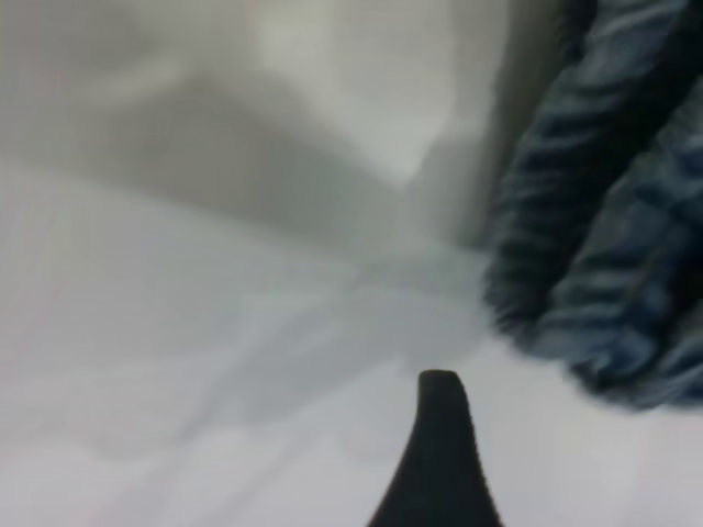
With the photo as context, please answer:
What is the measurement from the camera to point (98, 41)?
108 millimetres

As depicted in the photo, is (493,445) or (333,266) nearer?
(333,266)

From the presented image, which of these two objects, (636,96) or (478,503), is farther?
(636,96)

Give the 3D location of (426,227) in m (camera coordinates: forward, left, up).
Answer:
(0.156, -0.016, 0.010)

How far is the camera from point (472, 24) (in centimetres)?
14.1

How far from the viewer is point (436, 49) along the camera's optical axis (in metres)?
0.139

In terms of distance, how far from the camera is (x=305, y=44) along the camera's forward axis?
0.408 ft

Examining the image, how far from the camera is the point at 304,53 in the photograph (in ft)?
0.410

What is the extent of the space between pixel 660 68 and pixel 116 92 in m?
0.104

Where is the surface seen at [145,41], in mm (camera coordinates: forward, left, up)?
(111, 35, 38)

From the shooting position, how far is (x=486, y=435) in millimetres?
196

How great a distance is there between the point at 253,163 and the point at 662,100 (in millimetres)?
85

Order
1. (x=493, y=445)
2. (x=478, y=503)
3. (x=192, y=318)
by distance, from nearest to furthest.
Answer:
1. (x=478, y=503)
2. (x=192, y=318)
3. (x=493, y=445)

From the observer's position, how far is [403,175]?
147 mm

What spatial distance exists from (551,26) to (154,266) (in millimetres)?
99

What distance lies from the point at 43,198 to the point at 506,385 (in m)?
0.131

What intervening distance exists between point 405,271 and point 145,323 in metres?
0.060

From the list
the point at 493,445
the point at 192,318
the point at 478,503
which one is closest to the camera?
the point at 478,503

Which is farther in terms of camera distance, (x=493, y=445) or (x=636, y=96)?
(x=493, y=445)

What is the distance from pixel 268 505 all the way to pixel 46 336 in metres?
0.072

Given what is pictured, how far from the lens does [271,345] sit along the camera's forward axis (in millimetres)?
148

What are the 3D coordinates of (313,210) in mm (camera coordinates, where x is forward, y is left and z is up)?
(140, 9, 13)

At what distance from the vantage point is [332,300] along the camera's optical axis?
15.1 cm
